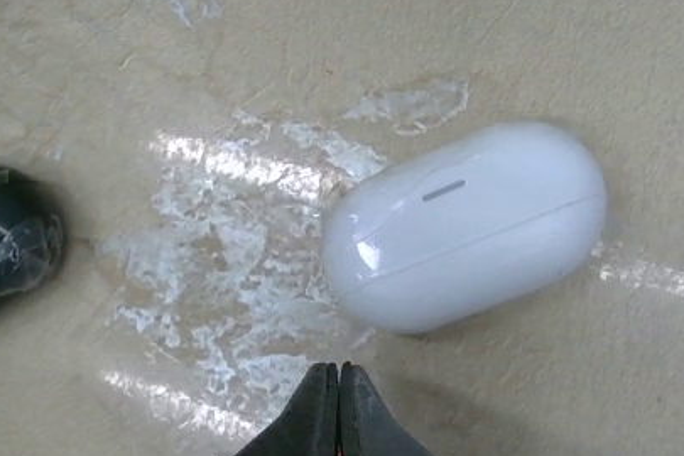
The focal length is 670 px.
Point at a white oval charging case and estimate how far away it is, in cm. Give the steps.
Pixel: (465, 228)
Edge pixels: (329, 284), (599, 173)
Span in pixels = sqrt((599 - 329)^2 + (284 - 173)^2) = 292 px
Actual span ≈ 6.4 cm
Distance = focal length * actual span / span in pixels = 670 * 6.4 / 292 = 14.7 cm
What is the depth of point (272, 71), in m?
0.181
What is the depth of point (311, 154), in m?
0.179
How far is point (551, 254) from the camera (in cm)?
14.4
